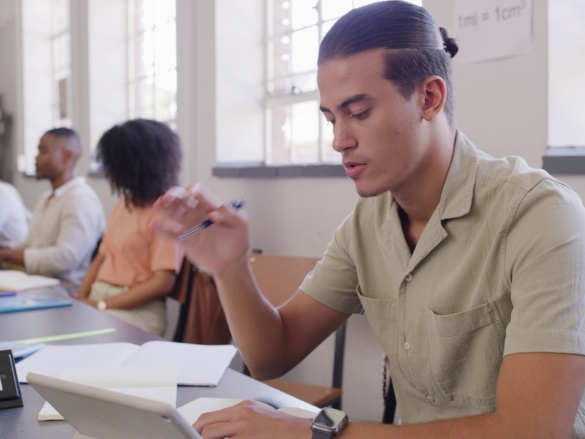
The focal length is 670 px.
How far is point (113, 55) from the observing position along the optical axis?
498cm

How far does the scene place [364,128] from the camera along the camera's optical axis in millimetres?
1206

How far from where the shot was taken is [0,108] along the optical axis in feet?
25.1

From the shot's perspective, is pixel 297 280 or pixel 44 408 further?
pixel 297 280

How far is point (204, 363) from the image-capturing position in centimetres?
142

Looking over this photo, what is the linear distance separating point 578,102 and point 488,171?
0.82 meters

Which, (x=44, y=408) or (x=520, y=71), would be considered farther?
(x=520, y=71)

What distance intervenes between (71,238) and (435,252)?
2458 millimetres

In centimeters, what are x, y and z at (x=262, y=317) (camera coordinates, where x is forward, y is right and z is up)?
(141, -6, -21)

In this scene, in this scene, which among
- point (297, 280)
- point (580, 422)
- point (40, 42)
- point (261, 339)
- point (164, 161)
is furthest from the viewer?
point (40, 42)

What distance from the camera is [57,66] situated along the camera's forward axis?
6608 mm

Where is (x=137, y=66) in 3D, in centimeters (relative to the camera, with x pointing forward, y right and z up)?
(495, -114, 113)

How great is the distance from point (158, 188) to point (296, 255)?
0.65 metres

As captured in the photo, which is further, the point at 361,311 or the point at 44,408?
the point at 361,311

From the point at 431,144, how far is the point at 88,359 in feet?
2.82

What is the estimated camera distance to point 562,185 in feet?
3.63

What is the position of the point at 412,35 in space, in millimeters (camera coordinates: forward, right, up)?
(1201, 217, 332)

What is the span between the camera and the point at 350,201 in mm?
2502

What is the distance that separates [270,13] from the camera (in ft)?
11.0

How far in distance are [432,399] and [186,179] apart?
2542 mm

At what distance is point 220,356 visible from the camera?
147 cm

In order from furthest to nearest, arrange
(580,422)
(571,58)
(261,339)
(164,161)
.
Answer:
(164,161), (571,58), (261,339), (580,422)

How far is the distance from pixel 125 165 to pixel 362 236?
1569mm
